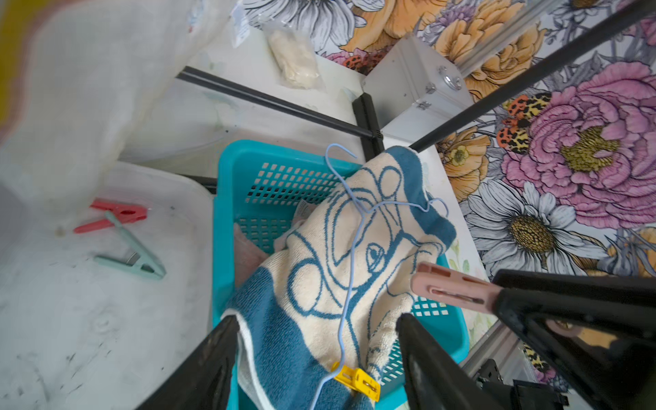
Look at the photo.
Determine whether the point at (567, 206) or the point at (80, 353) is closer to the camera.
Answer: The point at (80, 353) is nearer.
What distance separates the point at (559, 266) from the camera? Roughly is fine.
Answer: Close to 59 cm.
How far apart, point to point, are the point at (543, 390) and the point at (367, 94)? Roughly is fine.
Answer: Estimated: 62 cm.
Next: the point at (195, 294) or the point at (367, 94), which is closer to the camera?
Answer: I'd say the point at (195, 294).
The point at (468, 162) and the point at (543, 390): which is further from the camera?
Answer: Looks like the point at (468, 162).
